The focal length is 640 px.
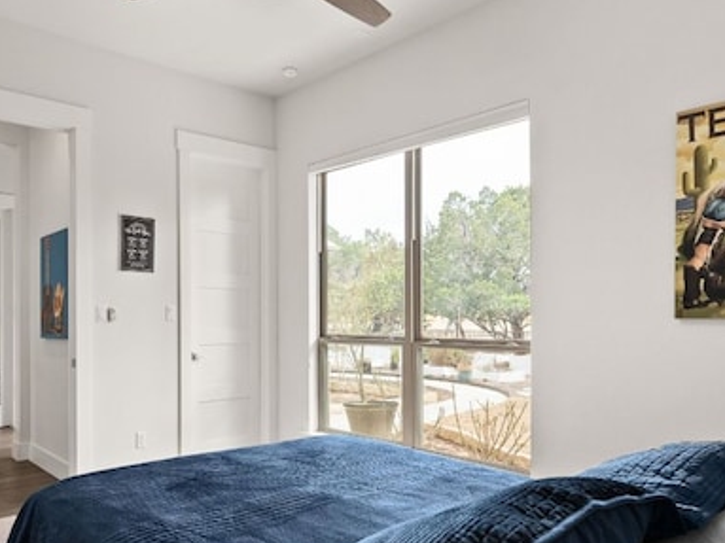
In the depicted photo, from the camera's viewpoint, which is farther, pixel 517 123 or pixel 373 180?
pixel 373 180

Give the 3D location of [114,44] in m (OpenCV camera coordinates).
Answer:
(-1.53, -1.40, 3.87)

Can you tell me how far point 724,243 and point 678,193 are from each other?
0.90 feet

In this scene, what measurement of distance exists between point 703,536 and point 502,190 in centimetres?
255

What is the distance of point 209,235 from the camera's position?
4.53m

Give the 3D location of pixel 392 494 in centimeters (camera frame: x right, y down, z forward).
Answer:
(9, 71, 202)

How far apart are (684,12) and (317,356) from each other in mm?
2914

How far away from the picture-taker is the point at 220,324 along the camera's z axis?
4551mm

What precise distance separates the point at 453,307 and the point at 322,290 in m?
1.12

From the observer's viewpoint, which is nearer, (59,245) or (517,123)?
(517,123)

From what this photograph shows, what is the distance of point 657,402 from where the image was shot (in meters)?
2.90

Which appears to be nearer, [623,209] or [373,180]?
[623,209]

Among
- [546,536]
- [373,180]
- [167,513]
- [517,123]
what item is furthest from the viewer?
[373,180]

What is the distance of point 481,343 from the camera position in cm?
373

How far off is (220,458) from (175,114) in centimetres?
273

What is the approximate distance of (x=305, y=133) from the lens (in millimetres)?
4691

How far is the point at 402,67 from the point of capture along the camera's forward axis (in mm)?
4048

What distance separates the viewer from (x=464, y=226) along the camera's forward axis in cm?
390

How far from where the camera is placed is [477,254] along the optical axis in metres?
3.81

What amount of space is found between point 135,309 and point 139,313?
0.04 meters

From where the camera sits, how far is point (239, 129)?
469cm

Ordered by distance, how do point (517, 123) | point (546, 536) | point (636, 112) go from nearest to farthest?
point (546, 536), point (636, 112), point (517, 123)

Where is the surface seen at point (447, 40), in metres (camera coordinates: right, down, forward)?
(0.46, -1.30, 3.81)
